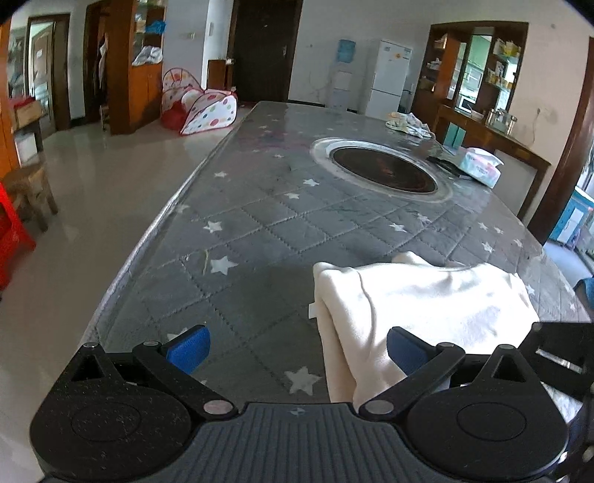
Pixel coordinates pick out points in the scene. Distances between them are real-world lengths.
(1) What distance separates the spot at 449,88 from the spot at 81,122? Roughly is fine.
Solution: The straight-line distance between the spot at 449,88 and the spot at 81,122 is 18 ft.
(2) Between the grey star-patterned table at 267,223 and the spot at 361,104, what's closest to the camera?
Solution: Measured from the camera, the closer of the grey star-patterned table at 267,223 and the spot at 361,104 is the grey star-patterned table at 267,223.
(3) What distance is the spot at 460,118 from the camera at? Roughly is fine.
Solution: Seen from the camera, the spot at 460,118 lies at a depth of 5 ft.
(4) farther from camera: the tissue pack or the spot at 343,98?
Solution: Of the tissue pack and the spot at 343,98, the one sitting further away is the spot at 343,98.
